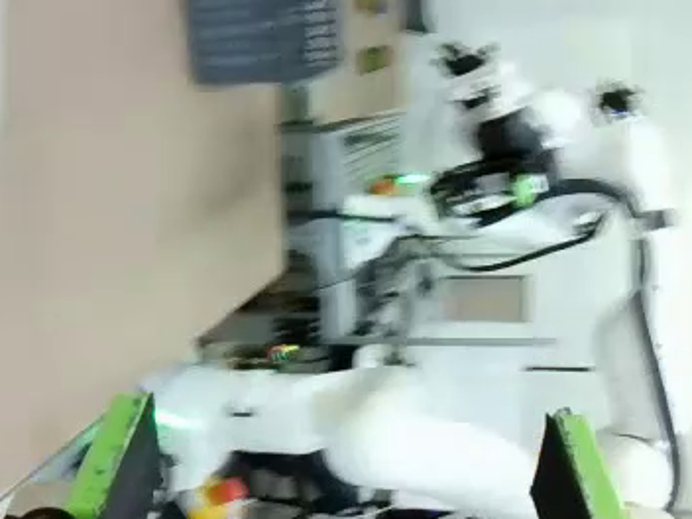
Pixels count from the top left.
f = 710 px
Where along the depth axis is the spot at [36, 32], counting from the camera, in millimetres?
The camera sees the spot at [36, 32] at a depth of 537 mm.
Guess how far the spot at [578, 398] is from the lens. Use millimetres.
From where the picture was taken, the spot at [578, 398] is about 2915 mm away.
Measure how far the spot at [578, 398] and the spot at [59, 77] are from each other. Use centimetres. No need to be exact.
The distance from the spot at [578, 398] to the spot at [59, 77] is 276 cm.
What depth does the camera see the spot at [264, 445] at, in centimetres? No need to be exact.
From the viewpoint of this photo, the spot at [264, 445] is 93 cm away.
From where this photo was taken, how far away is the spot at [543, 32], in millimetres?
From where the picture was taken, the spot at [543, 32] is about 2759 mm away.
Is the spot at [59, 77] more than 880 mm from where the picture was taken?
no
